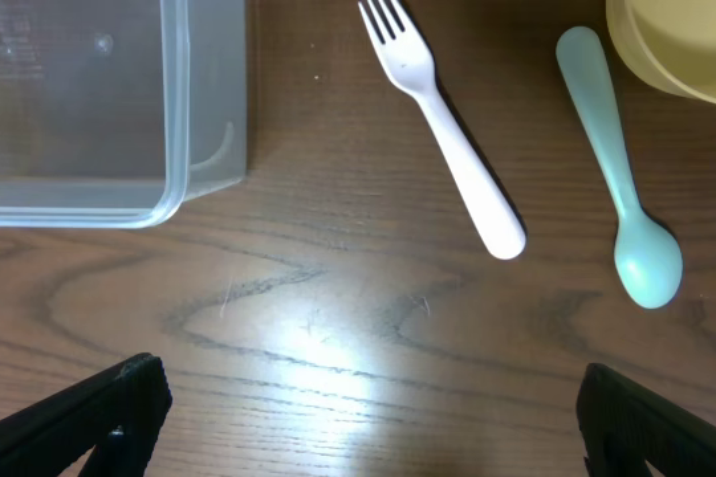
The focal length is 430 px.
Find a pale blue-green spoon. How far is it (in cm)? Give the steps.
Pixel: (649, 256)
Edge pixels: (572, 30), (663, 304)
Size in pixels = √((663 − 572)² + (304 − 30)²) = 289 px
Actual size ≈ 15.7 cm
Depth = focal length × actual size ÷ size in pixels = 430 × 15.7 ÷ 289 = 23.4 cm
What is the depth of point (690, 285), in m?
0.24
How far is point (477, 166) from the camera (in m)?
0.24
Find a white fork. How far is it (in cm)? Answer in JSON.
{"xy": [401, 48], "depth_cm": 23.0}
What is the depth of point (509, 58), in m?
0.23
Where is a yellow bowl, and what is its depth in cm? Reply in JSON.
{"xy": [707, 48], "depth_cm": 21.7}
